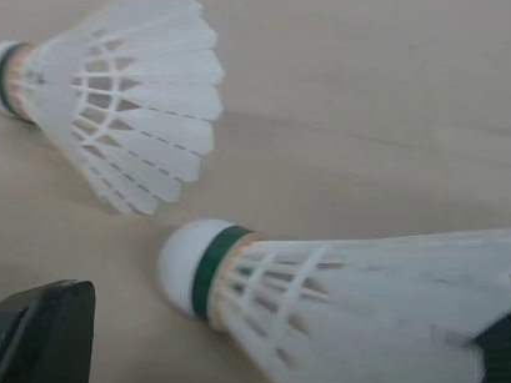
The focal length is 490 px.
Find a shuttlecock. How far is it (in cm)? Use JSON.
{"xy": [121, 92], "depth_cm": 14.7}
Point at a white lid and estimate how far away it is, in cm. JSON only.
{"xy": [185, 248], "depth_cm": 11.3}
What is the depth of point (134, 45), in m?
0.147
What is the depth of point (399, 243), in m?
0.097
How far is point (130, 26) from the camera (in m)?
0.145
